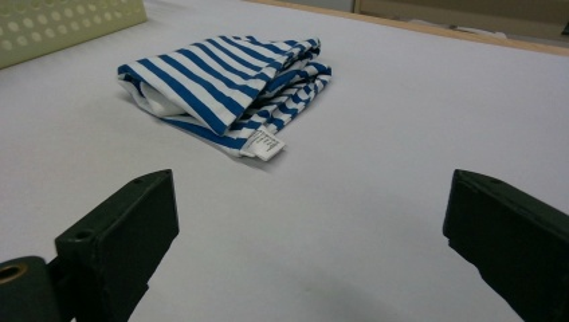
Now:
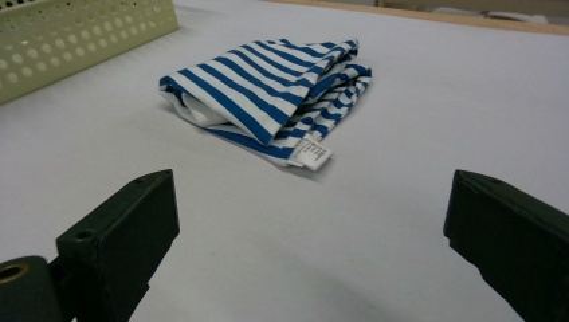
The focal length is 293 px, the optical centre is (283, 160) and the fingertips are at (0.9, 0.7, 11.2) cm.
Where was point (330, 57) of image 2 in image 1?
[290, 53]
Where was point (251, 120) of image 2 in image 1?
[207, 110]
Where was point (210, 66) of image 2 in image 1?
[170, 57]
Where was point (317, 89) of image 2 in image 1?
[275, 83]
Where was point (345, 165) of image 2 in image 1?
[299, 157]
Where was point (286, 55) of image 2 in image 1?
[249, 51]
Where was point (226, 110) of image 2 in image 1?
[182, 100]
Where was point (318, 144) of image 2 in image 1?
[272, 136]
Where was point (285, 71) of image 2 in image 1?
[246, 66]
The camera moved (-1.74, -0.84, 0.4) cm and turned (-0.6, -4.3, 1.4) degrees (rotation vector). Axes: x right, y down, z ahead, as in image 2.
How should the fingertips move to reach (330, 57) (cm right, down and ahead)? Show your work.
Match in image 1: (290, 53)
Lens distortion: small
Without the rotation = (290, 53) rotated by (0.6, 4.3, -1.4) degrees = (309, 49)
Disparity in x = 309 - 330 = -21 px
Pixels from centre = 309 - 283 = 26 px
Depth = (focal length * move right - pixels from centre * move ahead) / disparity = (293 * (-1.74) - 26 * 0.4) / (-21) = (-509.82 - 10.4) / (-21) = -520.22 / (-21) = 24.8 cm
Right of the camera = (x - centre x) * depth / focal length = (330 - 283) * 24.8 / 293 = 4.0 cm
Down from the camera = (y - centre y) * depth / focal length = (57 - 160) * 24.8 / 293 = -8.7 cm
From the fingertips = (right, down, depth) - fingertips = (4.0, -8.7, 24.8) - (0.9, 0.7, 11.2) = (3.1, -9.4, 13.6) cm
Is that point where the fingertips would close? no
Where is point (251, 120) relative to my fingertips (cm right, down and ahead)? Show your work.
Match in image 1: (207, 110)
Lens distortion: small
Without the rotation = (207, 110) rotated by (0.6, 4.3, -1.4) degrees = (229, 109)
Disparity in x = 229 - 251 = -22 px
Pixels from centre = 229 - 283 = -54 px
Depth = (focal length * move right - pixels from centre * move ahead) / disparity = (293 * (-1.74) - (-54) * 0.4) / (-22) = (-509.82 - (-21.6)) / (-22) = -488.22 / (-22) = 22.2 cm
Right of the camera = (x - centre x) * depth / focal length = (251 - 283) * 22.2 / 293 = -2.4 cm
Down from the camera = (y - centre y) * depth / focal length = (120 - 160) * 22.2 / 293 = -3.0 cm
From the fingertips = (right, down, depth) - fingertips = (-2.4, -3.0, 22.2) - (0.9, 0.7, 11.2) = (-3.3, -3.7, 11.0) cm
Is that point where the fingertips would close? no
